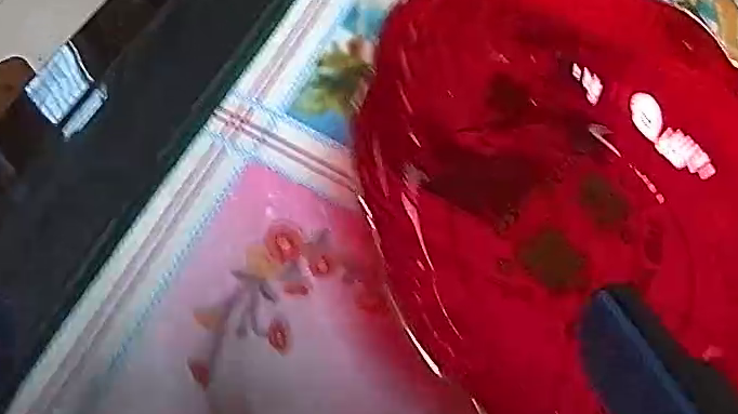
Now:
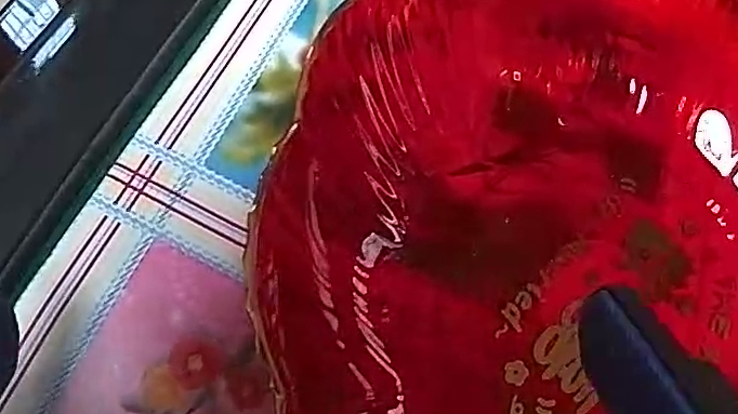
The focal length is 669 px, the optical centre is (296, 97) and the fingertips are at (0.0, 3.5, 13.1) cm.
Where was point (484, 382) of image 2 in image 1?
[486, 269]
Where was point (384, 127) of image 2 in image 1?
[418, 95]
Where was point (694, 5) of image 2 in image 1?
[638, 27]
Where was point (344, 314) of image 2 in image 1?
[393, 209]
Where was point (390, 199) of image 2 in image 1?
[420, 144]
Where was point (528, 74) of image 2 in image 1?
[511, 67]
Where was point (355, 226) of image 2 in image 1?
[396, 155]
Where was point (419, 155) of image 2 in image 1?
[438, 116]
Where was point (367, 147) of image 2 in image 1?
[408, 108]
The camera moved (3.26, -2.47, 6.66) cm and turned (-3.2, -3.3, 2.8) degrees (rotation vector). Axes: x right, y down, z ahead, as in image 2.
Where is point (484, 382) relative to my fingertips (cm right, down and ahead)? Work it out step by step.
In image 1: (486, 269)
Lens distortion: too large to triangulate
Depth by eye: about 14.3 cm
Right of the camera: about 4.4 cm
Down from the camera: about 6.7 cm
From the fingertips = (right, down, depth) - fingertips = (4.4, 6.7, 14.3) - (0.0, 3.5, 13.1) = (4.4, 3.2, 1.2) cm
Between the fingers? no
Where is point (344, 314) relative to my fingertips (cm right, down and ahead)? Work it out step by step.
In image 1: (393, 209)
Lens distortion: small
With the camera's turn undone = (393, 209) rotated by (3.2, 3.3, -2.8) degrees = (436, 166)
Disparity in y = 166 - 314 = -148 px
Pixels from centre = 166 - 97 = 69 px
Depth = (focal length * move down - pixels from centre * move ahead) / disparity = (669 * (-2.47) - 69 * 6.66) / (-148) = (-1652.43 - 459.54) / (-148) = -2111.97 / (-148) = 14.3 cm
Right of the camera: about 1.1 cm
Down from the camera: about 4.8 cm
From the fingertips = (right, down, depth) - fingertips = (1.1, 4.8, 14.3) - (0.0, 3.5, 13.1) = (1.1, 1.3, 1.2) cm
Between the fingers? maybe
